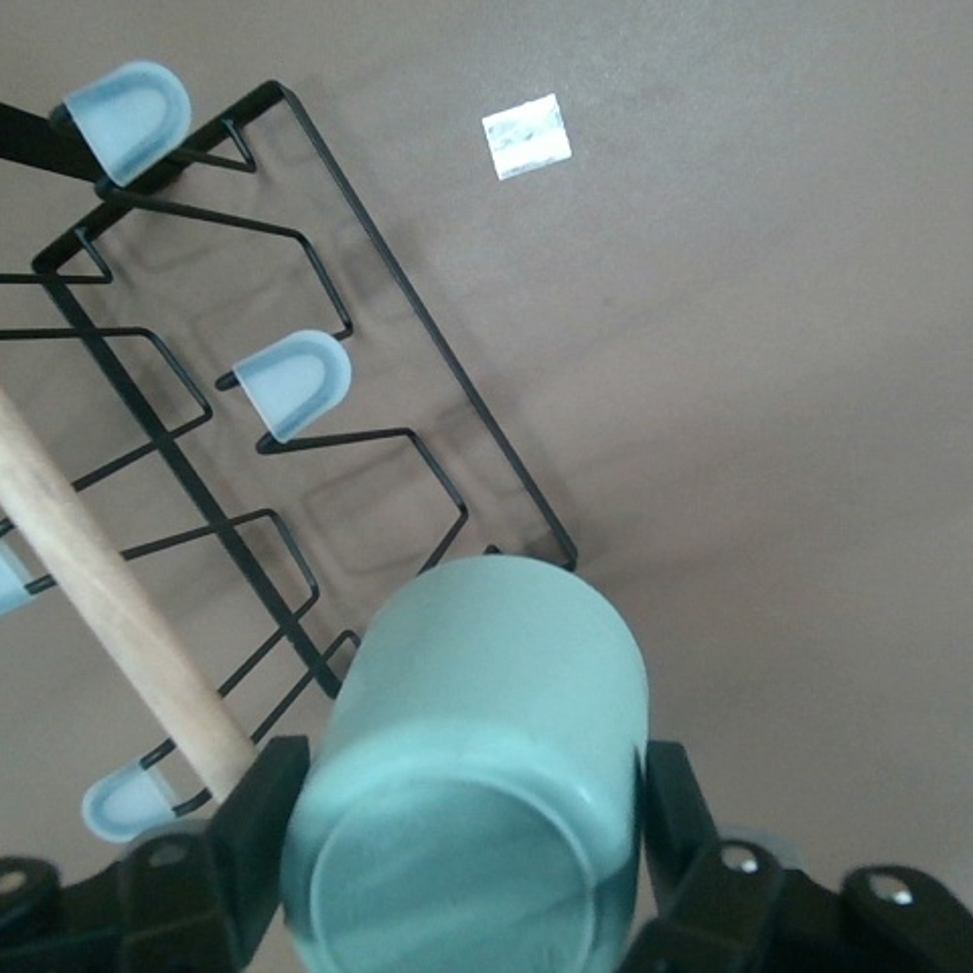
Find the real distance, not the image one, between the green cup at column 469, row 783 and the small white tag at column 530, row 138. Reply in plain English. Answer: Approximately 25.6 centimetres.
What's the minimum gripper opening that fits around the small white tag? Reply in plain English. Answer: I'd estimate 3.1 centimetres.
